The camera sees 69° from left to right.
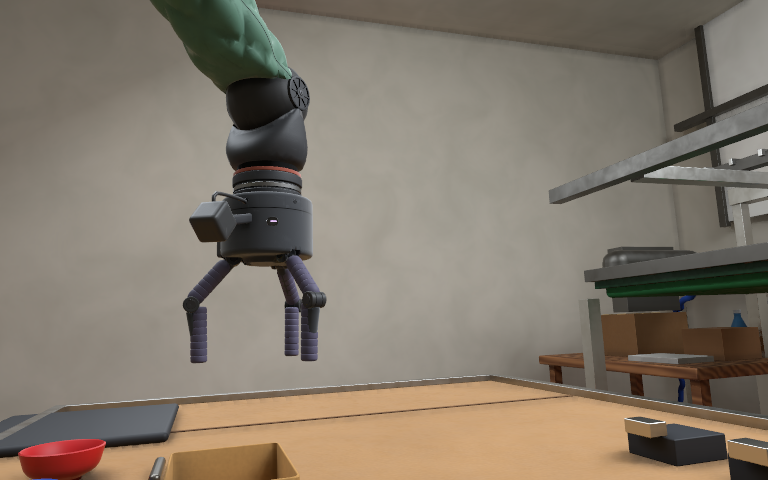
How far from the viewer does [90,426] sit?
1.132 meters

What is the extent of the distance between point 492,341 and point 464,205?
876 mm

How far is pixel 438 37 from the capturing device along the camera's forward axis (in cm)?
370.2

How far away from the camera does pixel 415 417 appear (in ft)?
3.953

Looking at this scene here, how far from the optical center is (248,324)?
10.029 feet

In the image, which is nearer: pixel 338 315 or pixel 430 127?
pixel 338 315

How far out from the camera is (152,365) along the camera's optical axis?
2.882 m

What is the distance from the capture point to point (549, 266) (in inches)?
145.36

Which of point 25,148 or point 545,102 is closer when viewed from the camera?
point 25,148

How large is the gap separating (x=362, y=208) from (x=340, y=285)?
48.5cm

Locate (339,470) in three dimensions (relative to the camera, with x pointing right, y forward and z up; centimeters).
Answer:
(-6.3, 79.3, -32.8)

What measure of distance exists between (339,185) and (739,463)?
282.9 centimetres

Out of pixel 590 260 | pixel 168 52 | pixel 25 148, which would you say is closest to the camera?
pixel 25 148

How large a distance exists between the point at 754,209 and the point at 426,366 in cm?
222.3

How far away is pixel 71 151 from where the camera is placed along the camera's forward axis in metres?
2.920

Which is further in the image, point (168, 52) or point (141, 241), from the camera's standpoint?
point (168, 52)

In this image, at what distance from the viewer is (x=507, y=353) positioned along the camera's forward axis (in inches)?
137.92

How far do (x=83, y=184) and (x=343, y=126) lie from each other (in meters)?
1.469

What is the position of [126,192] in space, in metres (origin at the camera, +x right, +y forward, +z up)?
(-1.374, 2.971, 0.254)

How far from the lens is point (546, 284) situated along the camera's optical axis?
3.664 m

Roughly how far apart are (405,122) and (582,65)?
1.487 meters

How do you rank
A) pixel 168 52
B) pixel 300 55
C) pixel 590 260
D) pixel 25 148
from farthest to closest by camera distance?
1. pixel 590 260
2. pixel 300 55
3. pixel 168 52
4. pixel 25 148

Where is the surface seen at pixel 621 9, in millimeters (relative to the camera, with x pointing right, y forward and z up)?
(1506, 3531, 1462)
